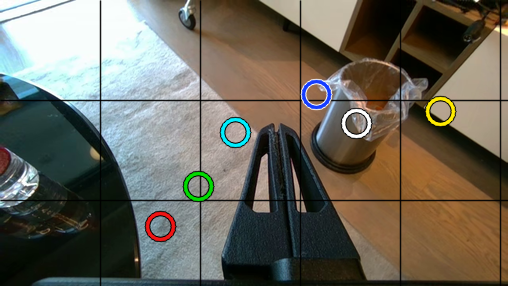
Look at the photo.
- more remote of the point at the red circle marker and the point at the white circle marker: the point at the red circle marker
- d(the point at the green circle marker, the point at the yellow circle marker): 846 millimetres
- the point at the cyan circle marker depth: 966 millimetres
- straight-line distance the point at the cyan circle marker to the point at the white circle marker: 473 millimetres
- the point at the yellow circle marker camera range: 865 millimetres
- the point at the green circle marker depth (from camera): 848 millimetres
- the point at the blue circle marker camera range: 1083 millimetres
